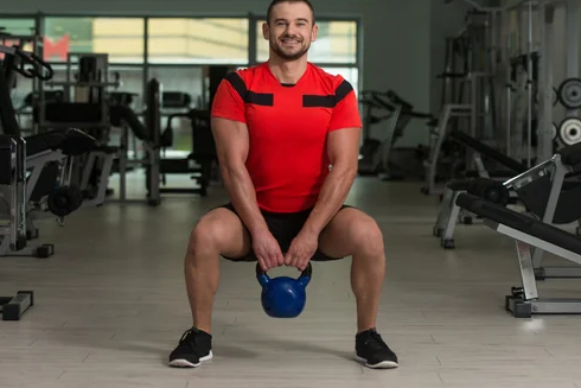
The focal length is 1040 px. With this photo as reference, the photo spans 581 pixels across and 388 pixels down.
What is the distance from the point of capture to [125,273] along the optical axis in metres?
4.61

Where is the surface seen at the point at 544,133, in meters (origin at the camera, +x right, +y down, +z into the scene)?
(1.86, -0.44, 7.59)

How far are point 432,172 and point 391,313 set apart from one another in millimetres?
6232

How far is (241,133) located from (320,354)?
67 centimetres

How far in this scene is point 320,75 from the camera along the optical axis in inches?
111

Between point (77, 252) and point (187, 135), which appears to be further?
point (187, 135)

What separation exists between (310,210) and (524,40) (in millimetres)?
8757

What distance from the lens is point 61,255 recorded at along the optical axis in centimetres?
521

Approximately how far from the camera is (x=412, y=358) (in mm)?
2884

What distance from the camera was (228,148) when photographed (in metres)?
2.77

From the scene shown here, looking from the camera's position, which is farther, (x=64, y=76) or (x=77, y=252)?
(x=64, y=76)

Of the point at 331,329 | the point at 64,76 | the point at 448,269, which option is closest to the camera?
the point at 331,329

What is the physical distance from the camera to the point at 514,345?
307cm

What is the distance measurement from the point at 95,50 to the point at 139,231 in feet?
34.4

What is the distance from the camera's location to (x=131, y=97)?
11.8 metres

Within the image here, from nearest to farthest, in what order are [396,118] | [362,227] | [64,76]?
[362,227]
[396,118]
[64,76]

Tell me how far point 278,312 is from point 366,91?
11.1 metres

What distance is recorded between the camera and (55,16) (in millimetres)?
16066

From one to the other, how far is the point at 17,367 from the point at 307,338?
866mm

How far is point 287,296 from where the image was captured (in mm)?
2611

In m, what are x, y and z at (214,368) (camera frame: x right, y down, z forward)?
(-0.20, 0.46, 2.75)

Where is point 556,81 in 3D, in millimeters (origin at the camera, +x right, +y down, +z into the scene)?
(2797, -1184, 10929)

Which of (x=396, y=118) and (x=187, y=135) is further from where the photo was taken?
(x=187, y=135)
